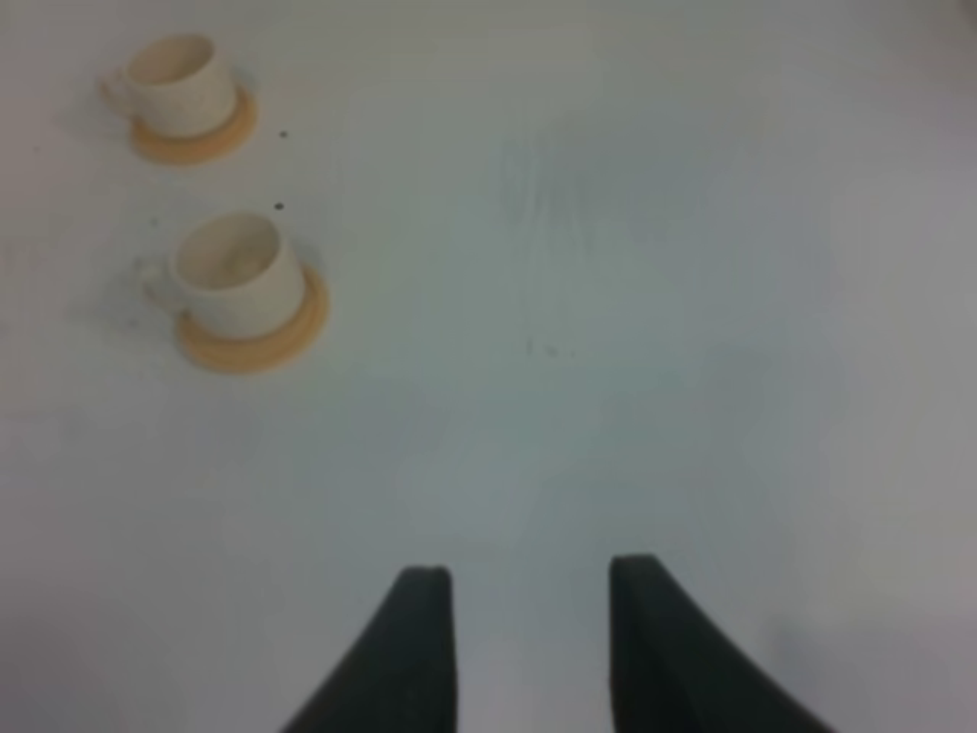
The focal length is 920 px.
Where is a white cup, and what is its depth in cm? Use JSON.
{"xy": [232, 275], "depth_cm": 47.8}
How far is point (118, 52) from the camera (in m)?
0.647
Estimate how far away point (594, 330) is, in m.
0.465
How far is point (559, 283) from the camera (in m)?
0.486
